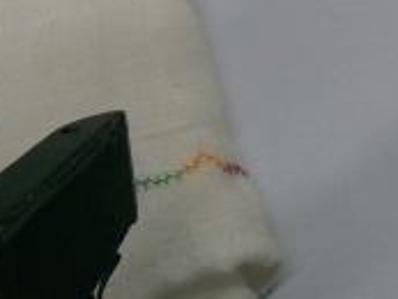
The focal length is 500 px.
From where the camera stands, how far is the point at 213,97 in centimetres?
14.2

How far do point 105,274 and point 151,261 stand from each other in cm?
2.9

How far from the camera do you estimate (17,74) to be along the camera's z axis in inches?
5.99

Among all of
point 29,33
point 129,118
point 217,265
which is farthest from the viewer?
point 29,33

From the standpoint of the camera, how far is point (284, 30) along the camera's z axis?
16.7 centimetres

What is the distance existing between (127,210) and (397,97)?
97 mm

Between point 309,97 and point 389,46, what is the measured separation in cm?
3.7

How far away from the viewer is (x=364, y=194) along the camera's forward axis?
0.444ft

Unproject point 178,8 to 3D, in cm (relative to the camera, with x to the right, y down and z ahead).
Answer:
(-0.6, -4.4, 15.7)

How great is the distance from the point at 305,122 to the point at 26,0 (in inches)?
3.70

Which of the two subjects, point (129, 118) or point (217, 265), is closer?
point (217, 265)

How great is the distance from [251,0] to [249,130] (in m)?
0.054

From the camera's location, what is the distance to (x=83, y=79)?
0.483 feet

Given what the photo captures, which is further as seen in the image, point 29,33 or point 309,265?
point 29,33

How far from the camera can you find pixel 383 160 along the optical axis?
0.140 meters

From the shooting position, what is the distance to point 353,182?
0.451ft

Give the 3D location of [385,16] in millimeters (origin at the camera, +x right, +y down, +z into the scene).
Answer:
(67, -48, 168)

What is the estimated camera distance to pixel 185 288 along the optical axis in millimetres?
115

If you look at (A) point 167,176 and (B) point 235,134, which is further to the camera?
(B) point 235,134

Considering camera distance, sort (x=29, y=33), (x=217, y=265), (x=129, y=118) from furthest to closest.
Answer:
1. (x=29, y=33)
2. (x=129, y=118)
3. (x=217, y=265)

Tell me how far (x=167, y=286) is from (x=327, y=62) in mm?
88

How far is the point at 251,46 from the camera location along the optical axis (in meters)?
0.165

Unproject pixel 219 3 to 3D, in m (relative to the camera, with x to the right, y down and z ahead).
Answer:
(0.007, -0.052, 0.176)
